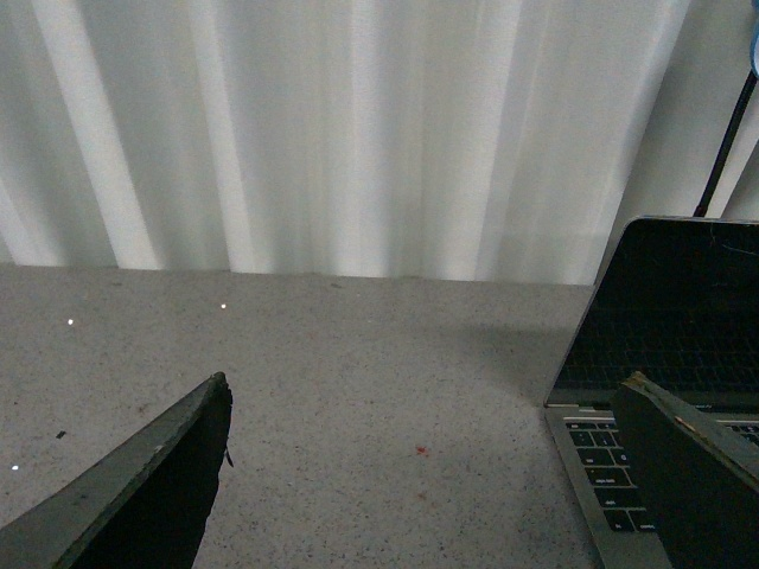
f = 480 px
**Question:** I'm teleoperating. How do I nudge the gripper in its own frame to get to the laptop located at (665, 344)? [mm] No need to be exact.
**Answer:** 225 to the right, 158 down, 231 forward

